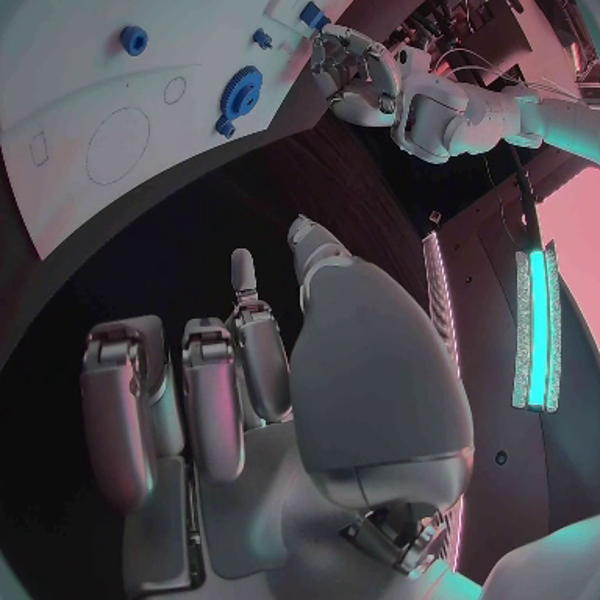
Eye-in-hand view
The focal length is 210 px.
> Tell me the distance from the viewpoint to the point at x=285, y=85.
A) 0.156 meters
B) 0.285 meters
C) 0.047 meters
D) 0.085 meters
B
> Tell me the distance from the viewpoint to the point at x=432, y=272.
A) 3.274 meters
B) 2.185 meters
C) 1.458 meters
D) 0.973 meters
B
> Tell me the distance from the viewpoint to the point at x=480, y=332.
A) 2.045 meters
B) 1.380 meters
B
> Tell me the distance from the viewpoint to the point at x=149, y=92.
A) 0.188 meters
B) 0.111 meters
B
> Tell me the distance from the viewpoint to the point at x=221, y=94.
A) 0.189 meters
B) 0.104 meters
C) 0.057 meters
A
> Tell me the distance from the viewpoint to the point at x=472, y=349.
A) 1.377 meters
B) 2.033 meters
A
